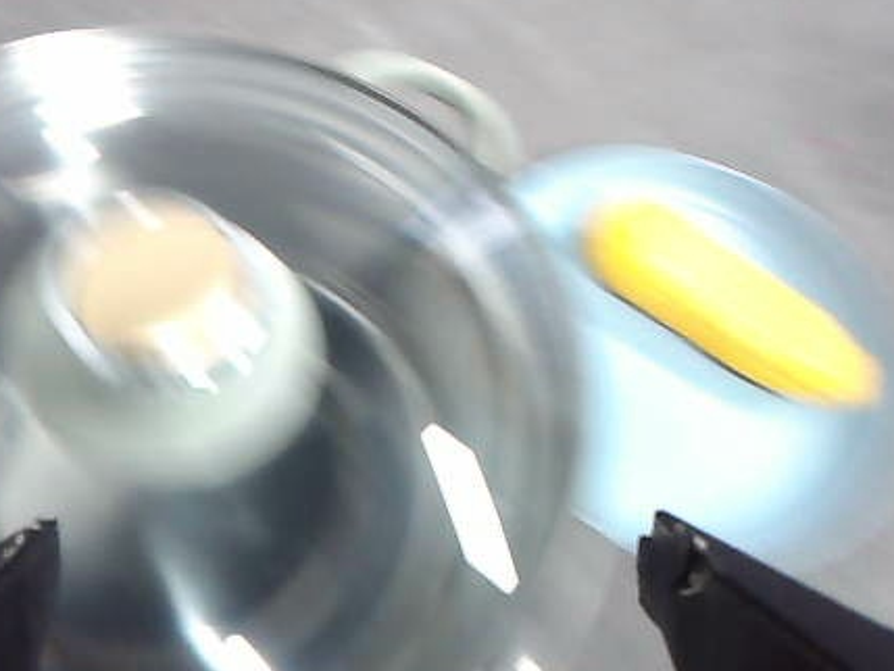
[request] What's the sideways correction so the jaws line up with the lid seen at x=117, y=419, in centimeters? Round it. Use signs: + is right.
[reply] -6
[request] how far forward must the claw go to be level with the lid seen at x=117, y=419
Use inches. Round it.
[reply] 4
